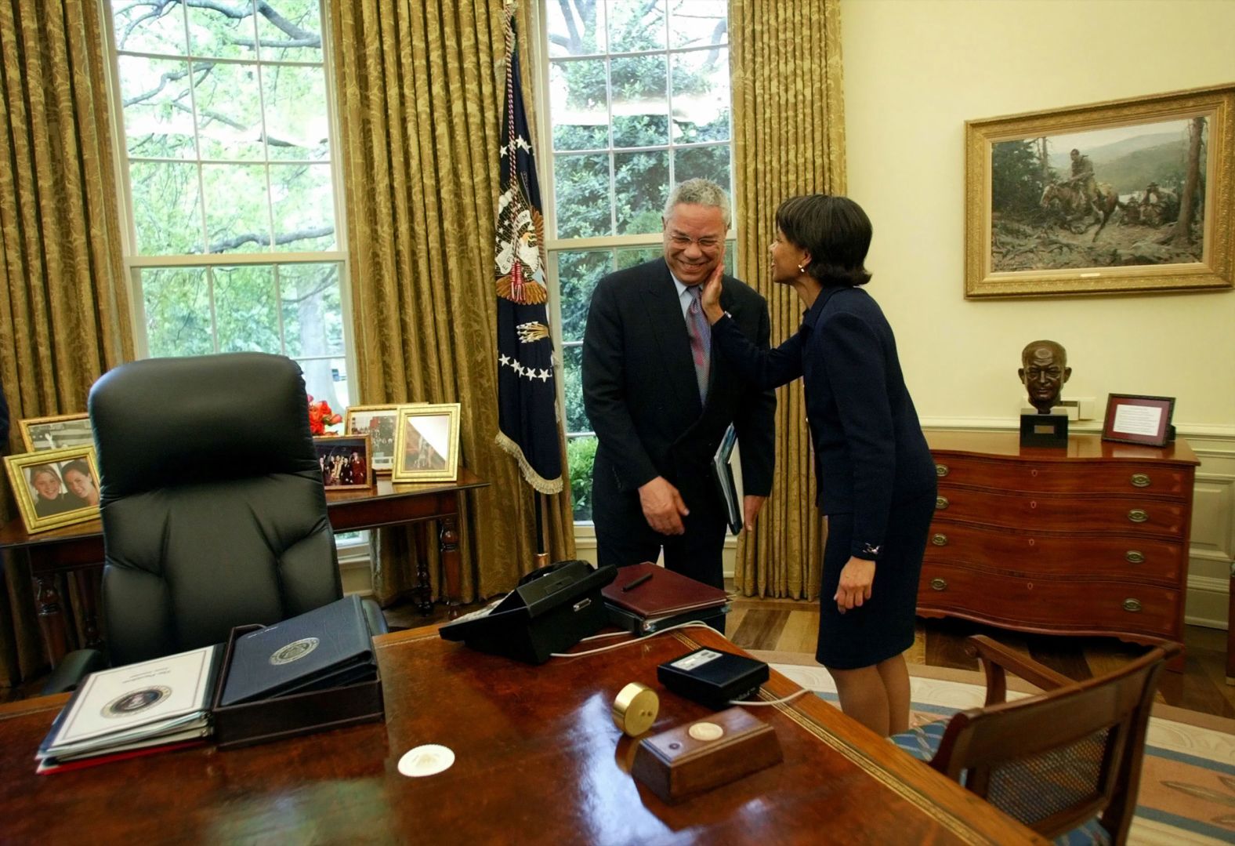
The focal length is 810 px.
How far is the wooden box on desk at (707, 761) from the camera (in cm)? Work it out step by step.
Opposite edges: (634, 778), (774, 728)
Real size parallel to the image plane ~ 18.3 cm
Size in the image = sqrt((774 - 634)**2 + (778 - 728)**2) = 149 px
Distance from the camera = focal length * real size / size in the image = 810 * 18.3 / 149 = 99.5 cm
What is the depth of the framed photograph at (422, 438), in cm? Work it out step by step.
Opposite edges: (426, 404), (426, 482)
Real size parallel to the image plane ~ 32.0 cm
Size in the image = 482 - 404 = 78 px
Distance from the camera = focal length * real size / size in the image = 810 * 32.0 / 78 = 332.3 cm
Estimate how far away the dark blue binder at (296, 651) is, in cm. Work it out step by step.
Opposite edges: (222, 689), (371, 635)
Real size parallel to the image plane ~ 24.8 cm
Size in the image = sqrt((371 - 222)**2 + (689 - 635)**2) = 158 px
Distance from the camera = focal length * real size / size in the image = 810 * 24.8 / 158 = 127.1 cm
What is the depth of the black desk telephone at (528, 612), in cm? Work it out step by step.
Opposite edges: (477, 651), (616, 568)
Real size parallel to the image plane ~ 28.2 cm
Size in the image = sqrt((616 - 477)**2 + (651 - 568)**2) = 162 px
Distance from the camera = focal length * real size / size in the image = 810 * 28.2 / 162 = 141.0 cm
